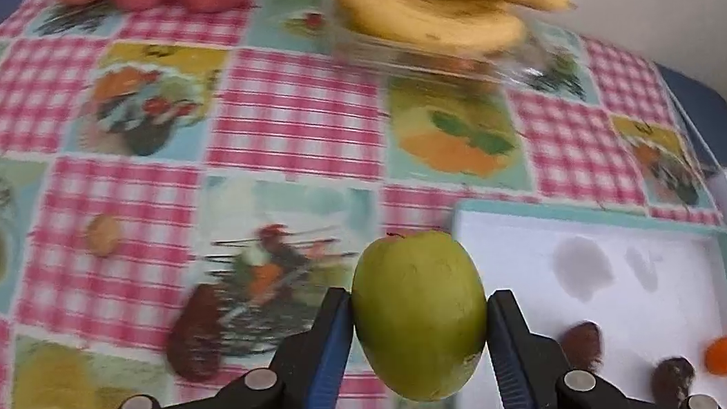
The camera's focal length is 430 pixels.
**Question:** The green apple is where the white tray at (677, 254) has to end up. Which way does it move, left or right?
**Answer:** Left

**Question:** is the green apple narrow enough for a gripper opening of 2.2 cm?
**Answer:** Nope

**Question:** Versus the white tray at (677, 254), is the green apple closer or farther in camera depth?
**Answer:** Closer

